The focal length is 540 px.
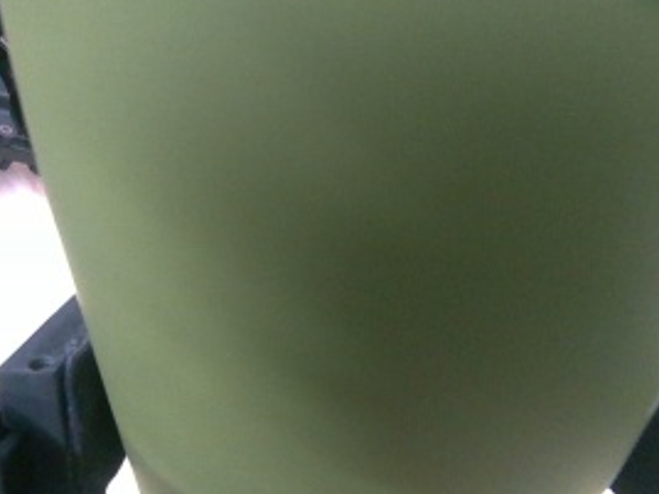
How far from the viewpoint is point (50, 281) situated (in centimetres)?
23.0

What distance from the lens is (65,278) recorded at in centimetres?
23.2

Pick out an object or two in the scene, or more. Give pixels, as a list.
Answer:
- bottle [389,234]

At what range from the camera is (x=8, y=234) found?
0.840ft

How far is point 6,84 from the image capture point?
0.243 meters

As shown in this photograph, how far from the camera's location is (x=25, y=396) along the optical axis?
62 mm

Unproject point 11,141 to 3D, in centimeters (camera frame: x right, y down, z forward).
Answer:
(-14.2, -4.7, 23.0)

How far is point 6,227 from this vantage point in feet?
0.857

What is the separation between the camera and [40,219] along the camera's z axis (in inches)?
10.59

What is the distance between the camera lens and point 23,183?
29.9 centimetres
